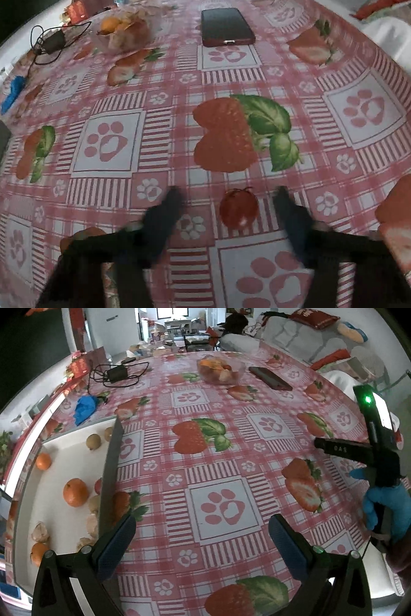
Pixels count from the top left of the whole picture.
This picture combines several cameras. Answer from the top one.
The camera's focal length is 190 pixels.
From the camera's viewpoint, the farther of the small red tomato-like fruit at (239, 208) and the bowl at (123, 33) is the bowl.
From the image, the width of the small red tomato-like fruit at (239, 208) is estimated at 2.4 cm.
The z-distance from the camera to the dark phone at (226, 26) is 25.9 cm.
